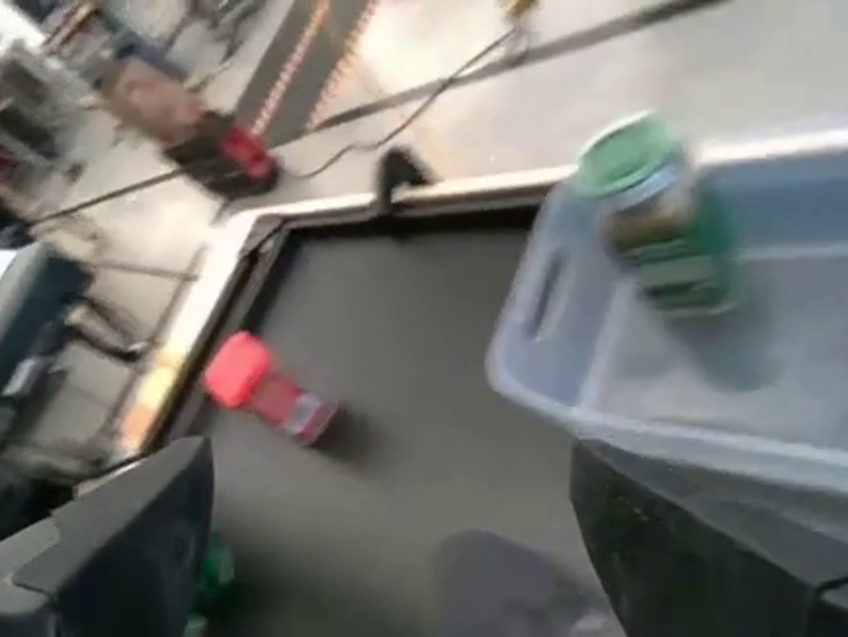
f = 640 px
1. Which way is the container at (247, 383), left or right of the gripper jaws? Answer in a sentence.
Relative to my fingers, the container at (247, 383) is on my left.
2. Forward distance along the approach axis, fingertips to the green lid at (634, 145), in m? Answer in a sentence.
The along-axis distance from the fingertips to the green lid at (634, 145) works out to 0.214 meters.
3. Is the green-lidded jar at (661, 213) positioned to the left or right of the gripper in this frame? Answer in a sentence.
To reach the green-lidded jar at (661, 213), the hand has to go right.
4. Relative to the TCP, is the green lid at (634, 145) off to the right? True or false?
True.
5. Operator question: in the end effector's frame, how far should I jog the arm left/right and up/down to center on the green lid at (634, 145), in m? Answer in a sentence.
In the tool frame, pointing the fingers straight at the green lid at (634, 145) calls for a shift of 0.127 meters right and 0.046 meters up.
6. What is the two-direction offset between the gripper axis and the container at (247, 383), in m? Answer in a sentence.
In the end effector's frame, pointing the fingers straight at the container at (247, 383) calls for a shift of 0.077 meters left and 0.126 meters down.
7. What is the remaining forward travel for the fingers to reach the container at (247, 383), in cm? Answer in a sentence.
Counting only the direction the gripper points, the container at (247, 383) is ahead of the jaw tips by 33.9 centimeters.
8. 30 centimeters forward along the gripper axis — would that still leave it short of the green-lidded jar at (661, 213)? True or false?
False.
